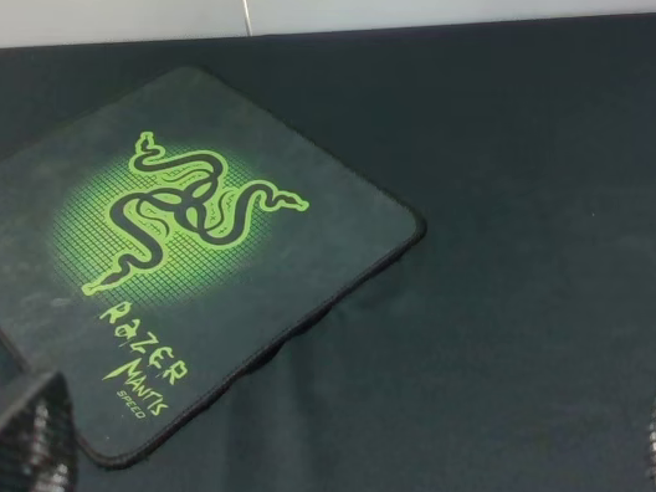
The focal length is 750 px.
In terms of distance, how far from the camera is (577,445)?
0.388m

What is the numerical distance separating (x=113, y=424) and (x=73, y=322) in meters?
0.078

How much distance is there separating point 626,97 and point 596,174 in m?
0.092

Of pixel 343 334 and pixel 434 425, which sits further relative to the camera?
pixel 343 334

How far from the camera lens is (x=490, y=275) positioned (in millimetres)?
463

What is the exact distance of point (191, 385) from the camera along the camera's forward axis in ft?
1.389

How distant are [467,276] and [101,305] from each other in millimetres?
225

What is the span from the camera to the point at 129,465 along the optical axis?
0.398m

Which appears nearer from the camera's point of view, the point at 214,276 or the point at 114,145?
the point at 214,276

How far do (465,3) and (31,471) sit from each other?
0.598 meters

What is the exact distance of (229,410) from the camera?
414 mm

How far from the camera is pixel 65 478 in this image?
0.124 meters

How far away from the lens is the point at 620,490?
0.372 m

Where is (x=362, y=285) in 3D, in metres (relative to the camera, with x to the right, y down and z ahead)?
(0.021, 0.024, 0.464)

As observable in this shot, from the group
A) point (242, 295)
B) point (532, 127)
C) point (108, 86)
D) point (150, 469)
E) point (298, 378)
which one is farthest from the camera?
point (108, 86)

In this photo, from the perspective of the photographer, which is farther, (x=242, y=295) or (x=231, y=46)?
(x=231, y=46)

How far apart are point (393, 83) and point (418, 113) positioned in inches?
1.67

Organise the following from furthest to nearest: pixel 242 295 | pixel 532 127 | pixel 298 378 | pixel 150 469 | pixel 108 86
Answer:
pixel 108 86 → pixel 532 127 → pixel 242 295 → pixel 298 378 → pixel 150 469

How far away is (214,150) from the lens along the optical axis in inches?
21.80

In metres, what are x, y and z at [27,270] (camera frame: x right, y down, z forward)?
(-0.192, 0.015, 0.489)

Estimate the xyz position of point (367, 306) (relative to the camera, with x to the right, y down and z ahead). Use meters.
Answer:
(0.023, 0.036, 0.454)

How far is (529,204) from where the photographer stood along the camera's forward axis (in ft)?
1.642

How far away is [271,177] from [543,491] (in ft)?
0.893
